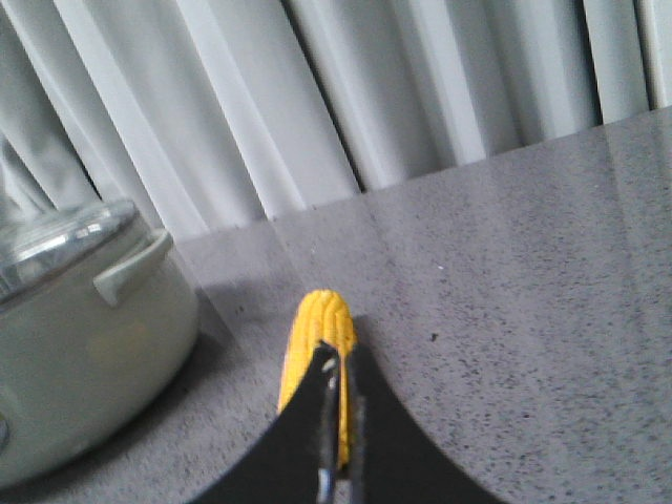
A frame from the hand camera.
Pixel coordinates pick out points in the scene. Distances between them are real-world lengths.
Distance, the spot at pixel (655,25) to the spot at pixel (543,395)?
They're about 461 millimetres apart.
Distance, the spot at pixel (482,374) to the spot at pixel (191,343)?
They're about 246 millimetres apart.
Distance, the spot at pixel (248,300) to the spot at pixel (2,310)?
They're about 235 millimetres apart.
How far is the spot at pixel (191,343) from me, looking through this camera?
It's 438 millimetres away.
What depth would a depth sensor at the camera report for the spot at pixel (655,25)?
The spot at pixel (655,25) sits about 544 millimetres away.
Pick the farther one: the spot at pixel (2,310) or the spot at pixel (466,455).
The more distant is the spot at pixel (2,310).
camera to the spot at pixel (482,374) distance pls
316 millimetres.
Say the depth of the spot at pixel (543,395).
The depth is 286 millimetres.
